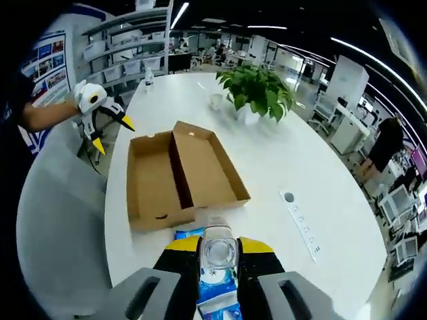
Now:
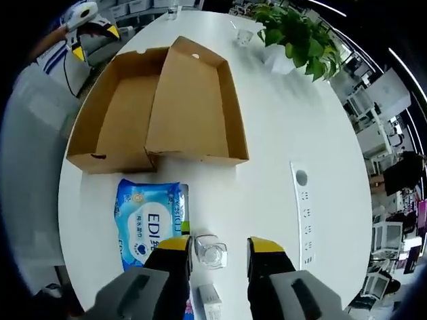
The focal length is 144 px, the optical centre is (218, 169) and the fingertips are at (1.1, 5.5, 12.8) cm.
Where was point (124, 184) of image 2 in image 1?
[181, 232]
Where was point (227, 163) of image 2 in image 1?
[238, 204]
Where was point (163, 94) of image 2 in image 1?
[188, 170]
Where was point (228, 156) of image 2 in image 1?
[237, 200]
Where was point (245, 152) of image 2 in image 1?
[247, 194]
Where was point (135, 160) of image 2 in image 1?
[182, 215]
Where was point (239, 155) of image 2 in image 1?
[244, 197]
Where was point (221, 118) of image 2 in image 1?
[224, 175]
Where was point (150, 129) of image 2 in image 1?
[192, 193]
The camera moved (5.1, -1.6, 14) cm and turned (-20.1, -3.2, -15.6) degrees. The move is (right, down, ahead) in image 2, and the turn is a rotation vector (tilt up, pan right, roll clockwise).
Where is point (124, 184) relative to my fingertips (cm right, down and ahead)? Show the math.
In image 1: (181, 232)
Lens distortion: too large to triangulate
Depth by eye ≈ 18.4 cm
Right of the camera ≈ -14.3 cm
Down from the camera ≈ 2.2 cm
From the fingertips = (right, down, depth) - fingertips = (-14.3, 2.2, 18.4) - (1.1, 5.5, 12.8) = (-15.4, -3.3, 5.6) cm
Between the fingers? no
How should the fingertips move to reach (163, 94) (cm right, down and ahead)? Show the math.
In image 1: (188, 170)
Lens distortion: too large to triangulate
Depth by eye ≈ 19.4 cm
Right of the camera ≈ -8.9 cm
Down from the camera ≈ -12.1 cm
From the fingertips = (right, down, depth) - fingertips = (-8.9, -12.1, 19.4) - (1.1, 5.5, 12.8) = (-10.0, -17.6, 6.6) cm
Between the fingers? no
